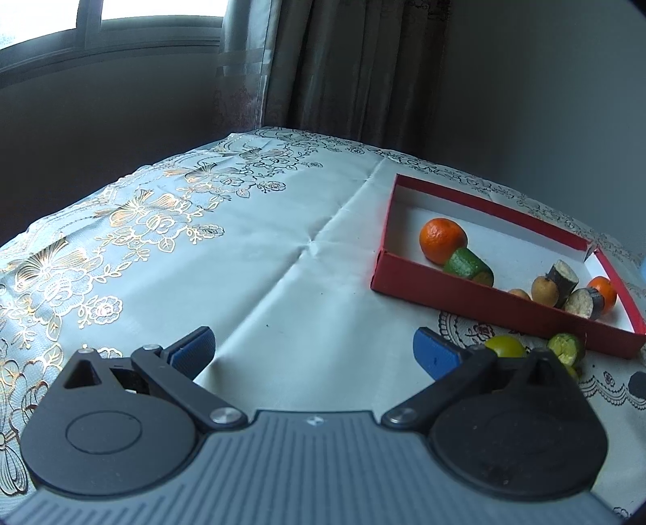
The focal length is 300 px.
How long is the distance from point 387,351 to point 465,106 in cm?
123.1

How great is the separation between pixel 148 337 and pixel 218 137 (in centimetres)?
67.8

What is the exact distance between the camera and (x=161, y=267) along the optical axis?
0.208 m

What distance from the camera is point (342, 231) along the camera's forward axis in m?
0.282

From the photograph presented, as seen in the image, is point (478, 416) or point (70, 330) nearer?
point (478, 416)

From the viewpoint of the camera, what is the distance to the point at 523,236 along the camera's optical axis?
32.3 cm

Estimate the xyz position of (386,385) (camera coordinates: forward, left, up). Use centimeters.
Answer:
(15.3, -3.9, -7.2)

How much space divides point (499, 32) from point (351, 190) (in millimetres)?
1136

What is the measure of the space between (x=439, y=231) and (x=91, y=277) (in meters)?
0.284

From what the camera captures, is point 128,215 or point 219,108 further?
point 219,108

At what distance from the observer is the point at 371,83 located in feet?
2.652

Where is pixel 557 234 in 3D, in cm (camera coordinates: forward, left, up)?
(30.8, -32.8, 2.9)

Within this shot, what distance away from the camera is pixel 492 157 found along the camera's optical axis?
1.018 meters

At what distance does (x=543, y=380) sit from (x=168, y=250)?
0.252 metres

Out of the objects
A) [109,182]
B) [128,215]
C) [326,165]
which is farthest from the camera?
[109,182]

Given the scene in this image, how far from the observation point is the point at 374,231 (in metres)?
0.291

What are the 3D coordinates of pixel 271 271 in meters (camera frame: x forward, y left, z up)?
(0.224, 0.032, -0.011)

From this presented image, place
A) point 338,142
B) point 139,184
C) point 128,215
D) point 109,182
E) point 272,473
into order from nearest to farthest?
1. point 272,473
2. point 128,215
3. point 139,184
4. point 338,142
5. point 109,182

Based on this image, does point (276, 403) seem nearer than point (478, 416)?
No

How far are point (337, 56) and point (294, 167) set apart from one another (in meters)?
0.486

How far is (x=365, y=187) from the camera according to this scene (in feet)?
1.263

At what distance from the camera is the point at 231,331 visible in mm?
171

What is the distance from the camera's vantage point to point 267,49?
0.563m
